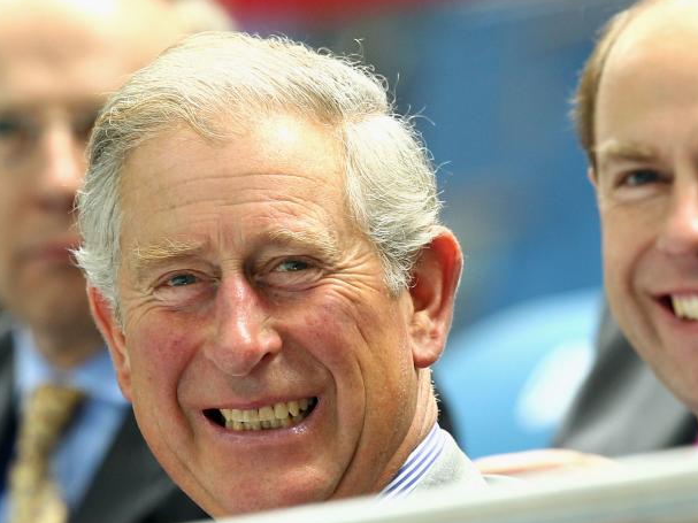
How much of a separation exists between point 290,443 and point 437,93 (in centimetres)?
1095

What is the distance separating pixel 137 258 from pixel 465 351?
5.90m

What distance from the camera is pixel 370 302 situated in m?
4.52

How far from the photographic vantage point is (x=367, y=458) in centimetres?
456

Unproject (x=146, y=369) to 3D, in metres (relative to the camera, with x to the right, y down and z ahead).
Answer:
(-0.24, 0.13, 4.66)

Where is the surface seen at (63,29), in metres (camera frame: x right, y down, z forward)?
(-0.54, -0.44, 7.49)

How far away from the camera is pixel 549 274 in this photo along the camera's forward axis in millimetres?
14388

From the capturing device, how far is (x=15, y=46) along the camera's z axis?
24.8 ft

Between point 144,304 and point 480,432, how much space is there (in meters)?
4.22

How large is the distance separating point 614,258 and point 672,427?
1.00 m

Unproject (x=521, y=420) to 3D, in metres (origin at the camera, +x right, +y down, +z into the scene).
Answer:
(0.38, 0.35, 8.71)

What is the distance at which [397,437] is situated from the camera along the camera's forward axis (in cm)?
458

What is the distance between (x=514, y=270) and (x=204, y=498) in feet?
32.4

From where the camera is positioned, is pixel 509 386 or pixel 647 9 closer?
pixel 647 9

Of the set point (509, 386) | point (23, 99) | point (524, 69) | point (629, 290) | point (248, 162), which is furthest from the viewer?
point (524, 69)

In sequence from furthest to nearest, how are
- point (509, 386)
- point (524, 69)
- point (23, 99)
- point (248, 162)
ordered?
1. point (524, 69)
2. point (509, 386)
3. point (23, 99)
4. point (248, 162)

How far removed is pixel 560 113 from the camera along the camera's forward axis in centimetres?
1496

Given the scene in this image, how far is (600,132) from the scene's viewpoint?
522 cm

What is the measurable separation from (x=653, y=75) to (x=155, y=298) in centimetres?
79

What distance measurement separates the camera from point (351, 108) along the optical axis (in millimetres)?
4604

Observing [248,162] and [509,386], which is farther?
[509,386]

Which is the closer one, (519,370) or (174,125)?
(174,125)

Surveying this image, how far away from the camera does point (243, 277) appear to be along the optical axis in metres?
4.50
